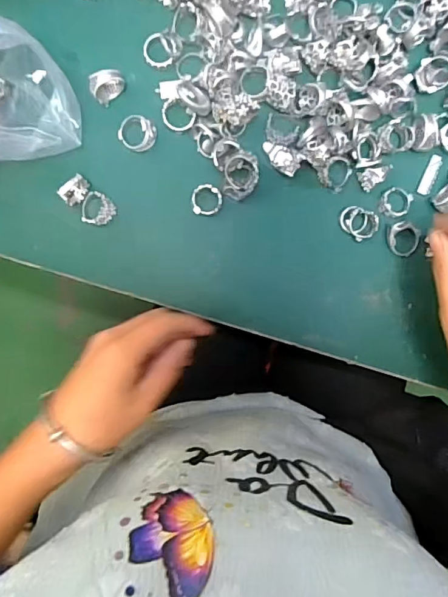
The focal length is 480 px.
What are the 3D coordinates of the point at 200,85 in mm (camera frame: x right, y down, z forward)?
(-17, -152, 339)

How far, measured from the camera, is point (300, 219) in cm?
35.3

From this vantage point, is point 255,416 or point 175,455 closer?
point 175,455

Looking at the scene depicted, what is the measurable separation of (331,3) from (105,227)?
230 mm

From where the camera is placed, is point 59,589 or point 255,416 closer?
point 59,589

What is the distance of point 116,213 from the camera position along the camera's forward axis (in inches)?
13.90

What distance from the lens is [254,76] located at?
0.354m

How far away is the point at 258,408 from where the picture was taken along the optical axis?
41.8cm

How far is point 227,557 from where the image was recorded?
200mm

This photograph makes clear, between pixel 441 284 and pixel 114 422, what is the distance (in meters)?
0.216

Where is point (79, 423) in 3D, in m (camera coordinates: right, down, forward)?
(-0.088, 0.076, 0.289)

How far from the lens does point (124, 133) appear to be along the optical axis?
13.65 inches

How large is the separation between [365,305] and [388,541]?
17.7cm

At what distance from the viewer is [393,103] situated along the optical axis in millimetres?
340

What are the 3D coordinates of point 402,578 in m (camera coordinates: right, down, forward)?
(0.075, 0.118, 0.201)

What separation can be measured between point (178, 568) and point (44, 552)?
0.064 meters

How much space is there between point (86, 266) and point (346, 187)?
7.94 inches

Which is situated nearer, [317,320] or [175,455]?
[175,455]

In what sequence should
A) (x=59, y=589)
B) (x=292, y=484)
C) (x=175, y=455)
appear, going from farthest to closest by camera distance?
(x=175, y=455), (x=292, y=484), (x=59, y=589)

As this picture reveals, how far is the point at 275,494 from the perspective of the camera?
243 millimetres

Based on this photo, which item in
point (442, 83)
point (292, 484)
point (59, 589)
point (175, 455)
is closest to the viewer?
point (59, 589)

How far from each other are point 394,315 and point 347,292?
4.0 centimetres

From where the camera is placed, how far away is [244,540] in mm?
206
